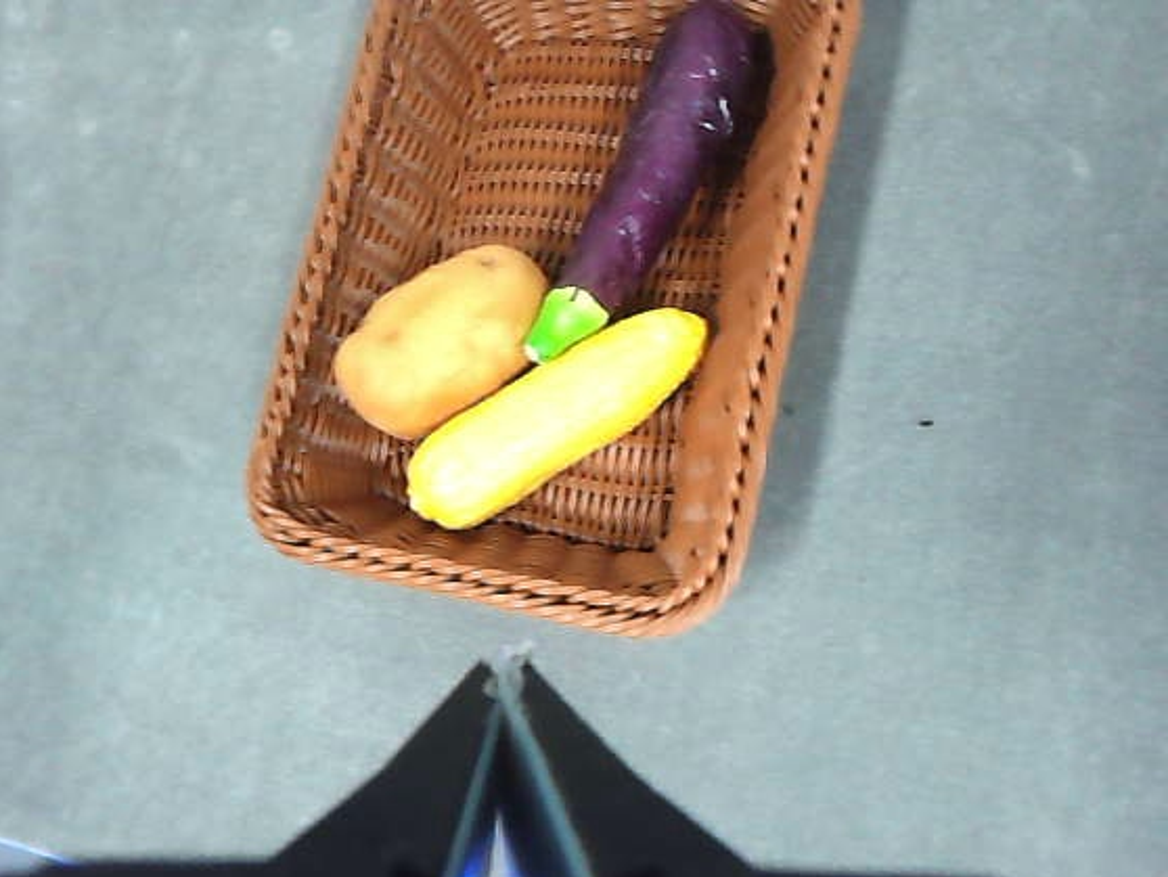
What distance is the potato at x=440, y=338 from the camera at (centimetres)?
about 35.2 cm
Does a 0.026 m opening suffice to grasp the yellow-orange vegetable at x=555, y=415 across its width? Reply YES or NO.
NO
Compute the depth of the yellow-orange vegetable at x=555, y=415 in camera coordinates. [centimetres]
about 35.7 cm
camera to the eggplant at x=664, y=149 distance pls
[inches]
about 14.2 in
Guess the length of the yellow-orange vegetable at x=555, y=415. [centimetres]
about 13.5 cm
